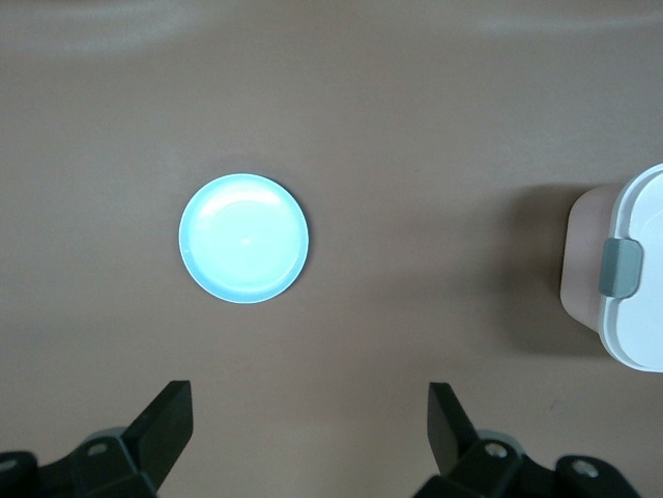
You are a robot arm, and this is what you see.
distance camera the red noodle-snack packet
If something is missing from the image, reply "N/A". N/A
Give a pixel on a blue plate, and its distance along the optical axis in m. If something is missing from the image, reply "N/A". [244, 239], 0.587 m
